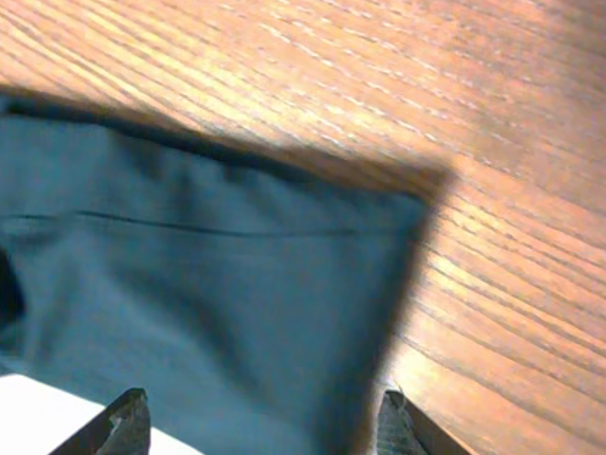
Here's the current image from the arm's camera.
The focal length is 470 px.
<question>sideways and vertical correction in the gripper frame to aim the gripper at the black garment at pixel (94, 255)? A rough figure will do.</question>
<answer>left by 9 cm; down by 3 cm</answer>
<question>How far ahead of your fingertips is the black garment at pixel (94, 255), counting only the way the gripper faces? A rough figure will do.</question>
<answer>14 cm</answer>
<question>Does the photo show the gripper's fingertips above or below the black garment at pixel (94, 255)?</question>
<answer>below</answer>
